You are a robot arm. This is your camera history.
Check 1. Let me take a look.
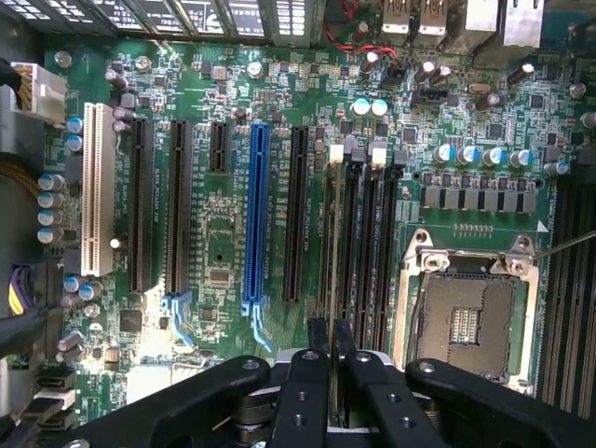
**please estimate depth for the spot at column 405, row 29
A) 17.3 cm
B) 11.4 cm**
A

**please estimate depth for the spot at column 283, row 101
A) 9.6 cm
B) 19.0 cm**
B

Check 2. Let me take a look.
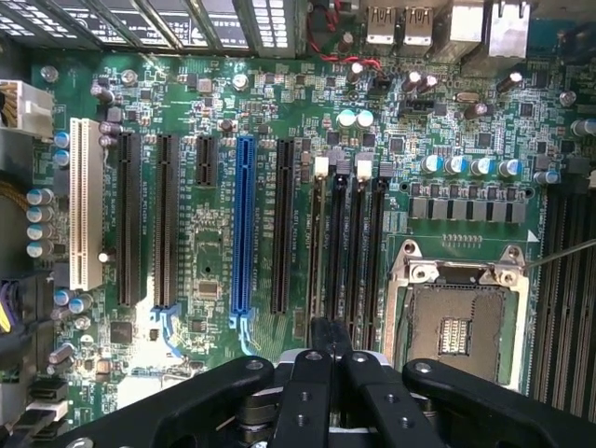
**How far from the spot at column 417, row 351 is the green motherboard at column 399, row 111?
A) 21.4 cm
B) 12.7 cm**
B

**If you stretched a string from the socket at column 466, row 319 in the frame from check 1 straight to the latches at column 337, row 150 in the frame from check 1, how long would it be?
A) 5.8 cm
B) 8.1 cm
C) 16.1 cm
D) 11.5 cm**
D

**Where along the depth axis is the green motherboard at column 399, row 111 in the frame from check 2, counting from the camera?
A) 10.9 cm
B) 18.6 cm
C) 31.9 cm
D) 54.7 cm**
B

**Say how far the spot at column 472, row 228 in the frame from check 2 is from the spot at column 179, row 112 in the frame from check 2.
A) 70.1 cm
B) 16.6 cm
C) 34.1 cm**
B

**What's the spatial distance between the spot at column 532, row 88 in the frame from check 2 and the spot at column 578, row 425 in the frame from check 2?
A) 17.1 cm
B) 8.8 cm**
A

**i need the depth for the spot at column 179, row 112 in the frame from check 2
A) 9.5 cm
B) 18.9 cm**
B

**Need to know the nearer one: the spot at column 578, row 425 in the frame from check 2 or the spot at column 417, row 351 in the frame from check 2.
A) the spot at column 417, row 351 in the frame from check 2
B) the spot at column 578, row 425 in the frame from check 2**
B

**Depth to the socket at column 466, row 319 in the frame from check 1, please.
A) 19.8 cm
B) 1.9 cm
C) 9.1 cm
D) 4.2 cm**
A

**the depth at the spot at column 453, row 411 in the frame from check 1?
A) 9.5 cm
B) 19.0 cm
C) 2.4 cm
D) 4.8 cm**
A

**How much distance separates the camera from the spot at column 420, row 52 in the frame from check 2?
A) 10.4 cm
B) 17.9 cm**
B

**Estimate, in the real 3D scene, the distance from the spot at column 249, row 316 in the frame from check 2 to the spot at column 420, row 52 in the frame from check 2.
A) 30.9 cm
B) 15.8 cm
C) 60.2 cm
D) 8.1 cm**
B

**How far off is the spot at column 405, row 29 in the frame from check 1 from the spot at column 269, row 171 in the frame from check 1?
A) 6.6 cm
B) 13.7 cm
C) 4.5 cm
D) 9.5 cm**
D

